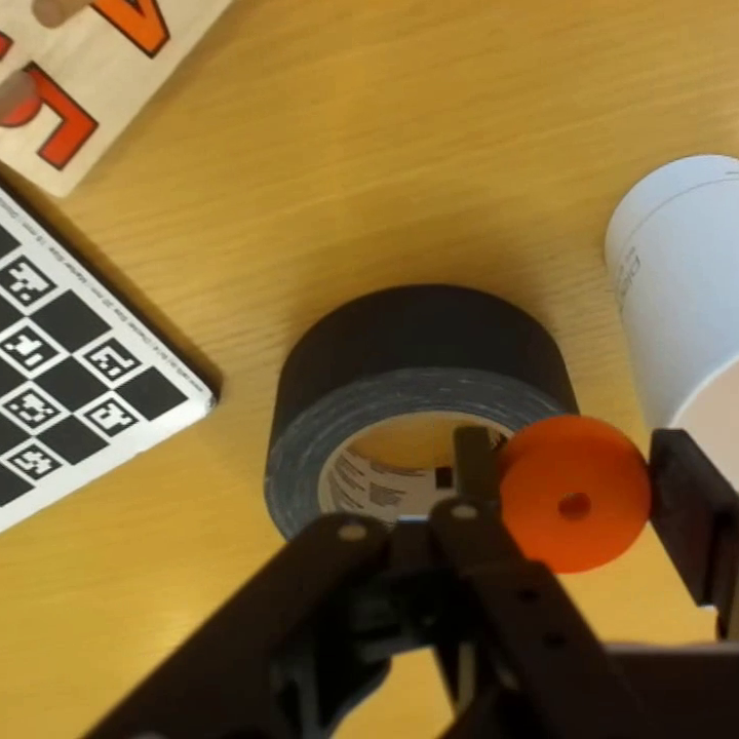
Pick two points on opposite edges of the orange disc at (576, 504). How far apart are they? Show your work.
Real size ≈ 3.5 cm
Endpoints: (560, 417), (589, 568)
Size in pixels = √((589 - 560)² + (568 - 417)²) = 154 px
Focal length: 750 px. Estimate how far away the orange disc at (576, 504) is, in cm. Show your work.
Depth = focal length × real size / size in pixels = 750 × 3.5 / 154 = 17.0 cm
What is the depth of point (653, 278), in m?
0.21
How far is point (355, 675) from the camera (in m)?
0.12
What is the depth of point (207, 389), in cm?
29.0
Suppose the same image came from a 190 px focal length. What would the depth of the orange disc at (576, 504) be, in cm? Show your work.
Depth = focal length × real size / size in pixels = 190 × 3.5 / 154 = 4.3 cm
